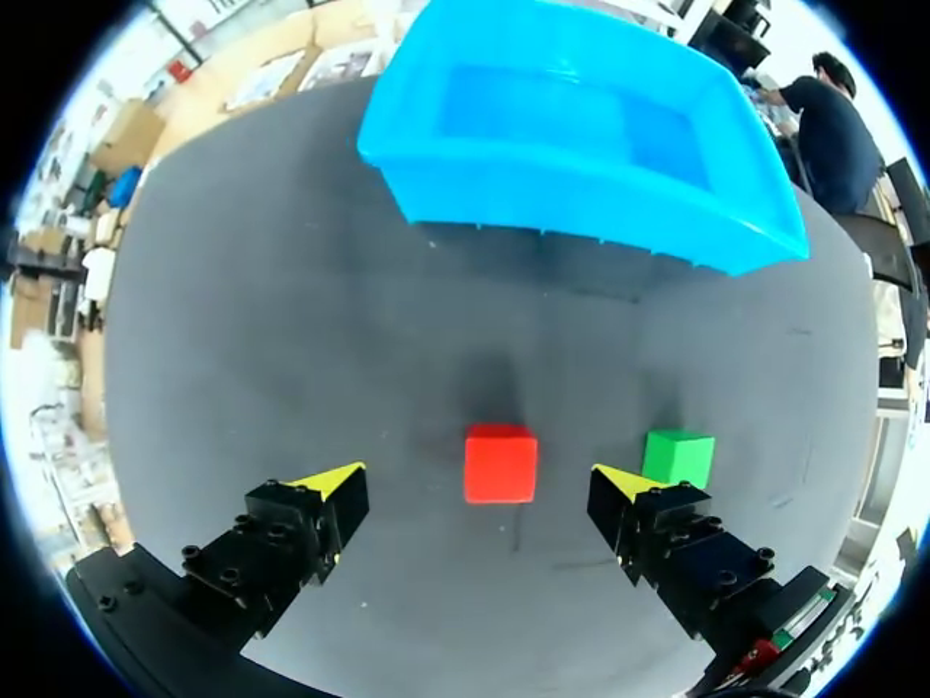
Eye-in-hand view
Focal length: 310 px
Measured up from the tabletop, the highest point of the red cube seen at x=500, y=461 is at 1.2in.
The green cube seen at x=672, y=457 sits 4.9in from the camera.
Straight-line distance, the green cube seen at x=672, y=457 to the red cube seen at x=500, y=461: 3.5in.
